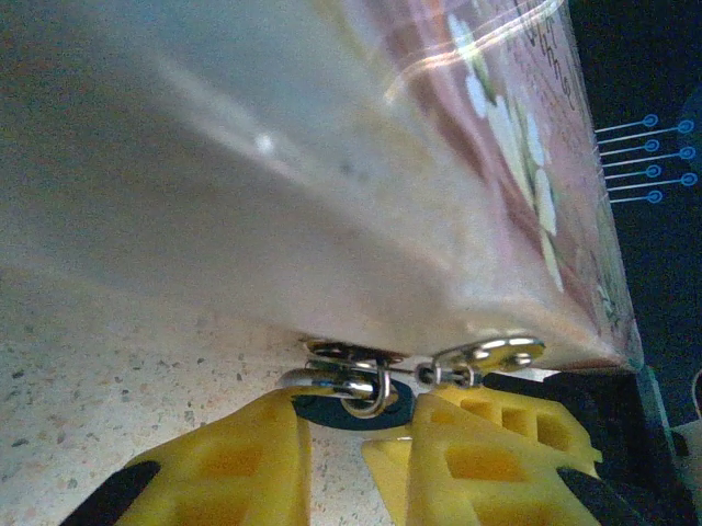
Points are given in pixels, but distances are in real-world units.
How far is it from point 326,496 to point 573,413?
0.10 m

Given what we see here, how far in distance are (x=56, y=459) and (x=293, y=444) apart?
73mm

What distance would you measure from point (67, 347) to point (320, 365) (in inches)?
2.74

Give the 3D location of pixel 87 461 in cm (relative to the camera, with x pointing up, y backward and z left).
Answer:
(-5.2, -10.9, 6.8)

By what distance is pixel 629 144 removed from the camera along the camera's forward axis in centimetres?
62.3

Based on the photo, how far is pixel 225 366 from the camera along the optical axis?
0.469 feet

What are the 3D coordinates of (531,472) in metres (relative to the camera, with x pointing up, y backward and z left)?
(-0.032, -0.064, -0.027)

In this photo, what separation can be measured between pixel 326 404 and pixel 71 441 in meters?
0.07

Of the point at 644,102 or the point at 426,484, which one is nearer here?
the point at 426,484

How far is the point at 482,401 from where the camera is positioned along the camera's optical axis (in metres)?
0.13

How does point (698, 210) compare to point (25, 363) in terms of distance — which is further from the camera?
point (698, 210)

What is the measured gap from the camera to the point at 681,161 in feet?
1.91

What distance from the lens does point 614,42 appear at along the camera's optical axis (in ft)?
2.11

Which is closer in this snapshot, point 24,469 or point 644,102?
point 24,469

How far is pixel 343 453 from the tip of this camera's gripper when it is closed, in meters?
0.11

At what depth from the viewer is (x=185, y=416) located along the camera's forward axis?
13.1 centimetres

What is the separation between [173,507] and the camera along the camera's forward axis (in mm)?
58

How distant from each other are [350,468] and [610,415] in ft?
0.35

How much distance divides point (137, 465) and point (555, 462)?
0.06m

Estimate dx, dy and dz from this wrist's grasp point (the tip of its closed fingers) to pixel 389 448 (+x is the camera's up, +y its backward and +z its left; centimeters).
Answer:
(-1.9, -2.9, -1.0)

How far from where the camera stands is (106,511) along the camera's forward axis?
0.174ft

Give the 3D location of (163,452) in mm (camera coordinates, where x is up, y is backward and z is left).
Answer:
(-30, -67, 29)

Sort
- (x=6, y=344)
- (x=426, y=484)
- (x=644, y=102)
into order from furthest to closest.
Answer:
(x=644, y=102)
(x=6, y=344)
(x=426, y=484)

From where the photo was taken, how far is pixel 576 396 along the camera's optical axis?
0.450ft

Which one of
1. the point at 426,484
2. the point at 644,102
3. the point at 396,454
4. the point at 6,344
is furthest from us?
the point at 644,102

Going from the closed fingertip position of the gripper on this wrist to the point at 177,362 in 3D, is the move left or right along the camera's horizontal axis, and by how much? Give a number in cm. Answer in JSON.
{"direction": "left", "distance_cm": 5.4}

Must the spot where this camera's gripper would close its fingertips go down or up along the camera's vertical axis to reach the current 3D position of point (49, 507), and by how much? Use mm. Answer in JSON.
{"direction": "down", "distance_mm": 25}
